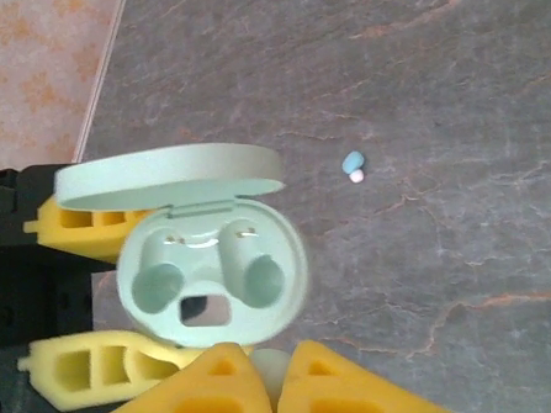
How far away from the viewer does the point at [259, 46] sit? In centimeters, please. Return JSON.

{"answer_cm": 51.6}

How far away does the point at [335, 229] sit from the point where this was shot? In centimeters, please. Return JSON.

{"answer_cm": 43.5}

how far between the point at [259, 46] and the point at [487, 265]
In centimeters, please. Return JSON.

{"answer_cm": 32.0}

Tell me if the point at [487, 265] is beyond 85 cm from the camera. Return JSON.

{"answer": false}

